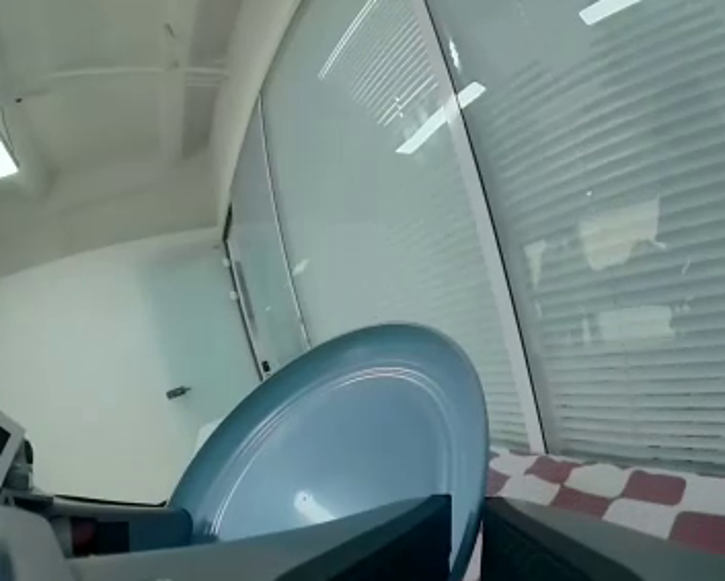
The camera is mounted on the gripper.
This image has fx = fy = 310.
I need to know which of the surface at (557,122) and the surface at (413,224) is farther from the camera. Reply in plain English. The surface at (413,224) lies farther out.
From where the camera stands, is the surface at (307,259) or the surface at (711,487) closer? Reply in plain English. Should be the surface at (711,487).
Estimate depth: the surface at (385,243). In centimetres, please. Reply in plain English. It's about 76.2 cm away.
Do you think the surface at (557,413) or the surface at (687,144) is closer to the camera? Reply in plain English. The surface at (687,144) is closer.
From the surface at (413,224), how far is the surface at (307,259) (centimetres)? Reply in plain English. I'd say 63.9 cm.
